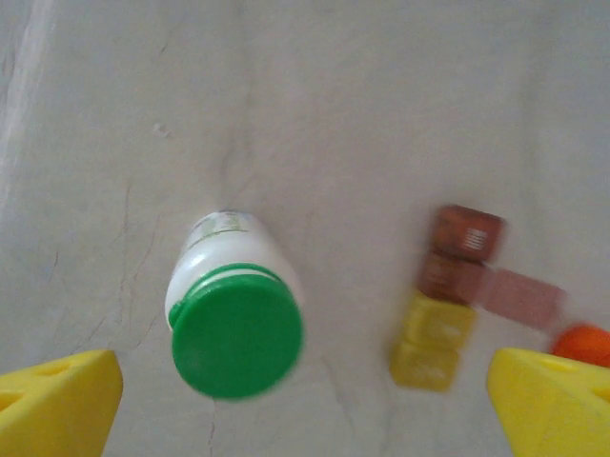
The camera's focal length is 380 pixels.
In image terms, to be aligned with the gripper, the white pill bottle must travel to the right.
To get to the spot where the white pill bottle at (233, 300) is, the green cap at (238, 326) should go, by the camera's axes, 1 mm to the left, 8 mm up and 2 mm back.
